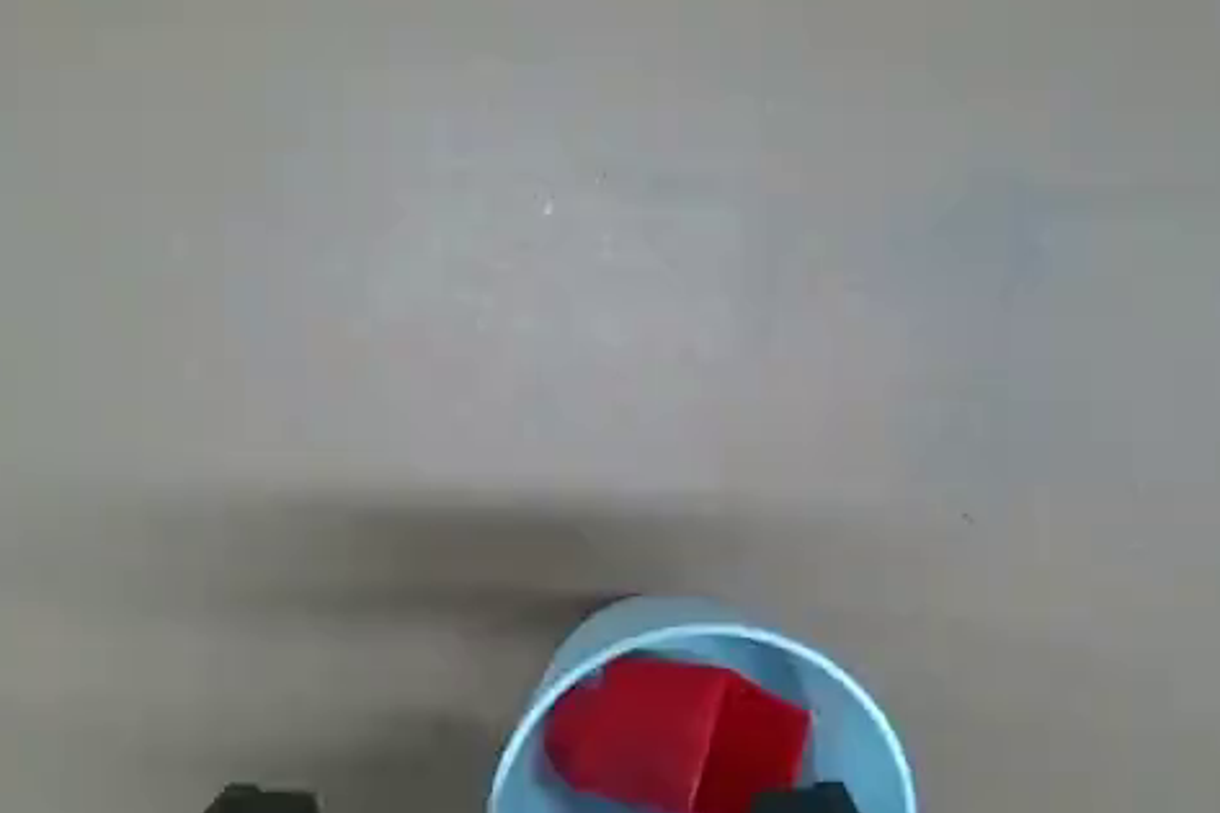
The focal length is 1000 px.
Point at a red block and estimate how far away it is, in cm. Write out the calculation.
Pixel: (656, 734)
Opposite edges: (654, 809), (695, 665)
Apparent span = sqrt((695 - 654)^2 + (809 - 665)^2) = 150 px
Actual span: about 3.1 cm
Depth = focal length * actual span / apparent span = 1000 * 3.1 / 150 = 20.7 cm
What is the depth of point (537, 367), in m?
0.246
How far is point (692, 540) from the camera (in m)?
0.253
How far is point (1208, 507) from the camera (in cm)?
26.1
